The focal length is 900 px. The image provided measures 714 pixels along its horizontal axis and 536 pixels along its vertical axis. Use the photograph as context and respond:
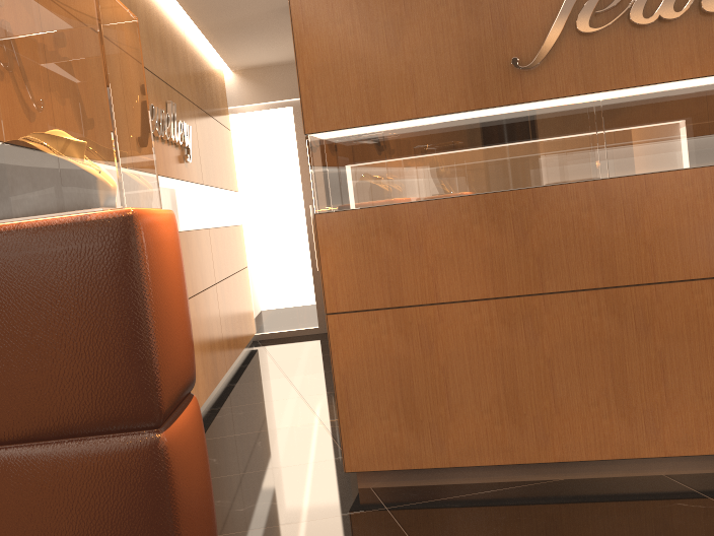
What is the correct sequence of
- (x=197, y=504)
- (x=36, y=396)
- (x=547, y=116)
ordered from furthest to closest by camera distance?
(x=547, y=116) → (x=197, y=504) → (x=36, y=396)

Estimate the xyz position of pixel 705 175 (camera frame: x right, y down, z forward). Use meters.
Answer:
(1.59, -0.42, 4.25)

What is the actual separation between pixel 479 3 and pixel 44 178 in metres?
2.94

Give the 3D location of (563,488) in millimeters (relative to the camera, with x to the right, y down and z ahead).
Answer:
(986, 1059, 4384)

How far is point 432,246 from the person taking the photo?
449cm

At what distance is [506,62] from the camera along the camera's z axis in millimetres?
4358

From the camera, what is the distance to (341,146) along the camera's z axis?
4529mm

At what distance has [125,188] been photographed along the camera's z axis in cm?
195

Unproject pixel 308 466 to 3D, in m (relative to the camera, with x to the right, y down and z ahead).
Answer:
(-0.28, 1.16, 5.22)

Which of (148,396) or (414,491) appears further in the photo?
(414,491)

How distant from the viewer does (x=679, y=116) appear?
426cm

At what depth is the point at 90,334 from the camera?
1914 millimetres

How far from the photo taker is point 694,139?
4.25m

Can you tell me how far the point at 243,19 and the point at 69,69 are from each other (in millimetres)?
6606

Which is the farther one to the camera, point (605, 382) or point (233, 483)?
point (233, 483)

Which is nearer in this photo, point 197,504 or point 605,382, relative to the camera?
point 197,504

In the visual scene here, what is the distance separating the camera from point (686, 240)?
4.29 m

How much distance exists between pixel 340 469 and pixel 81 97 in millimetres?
3548

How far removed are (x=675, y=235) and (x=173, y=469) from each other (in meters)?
3.05

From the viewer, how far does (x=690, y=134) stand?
167 inches

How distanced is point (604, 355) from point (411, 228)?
3.63 feet

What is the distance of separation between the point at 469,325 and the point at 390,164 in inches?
34.7

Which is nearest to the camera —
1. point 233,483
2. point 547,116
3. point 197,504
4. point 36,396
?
point 36,396
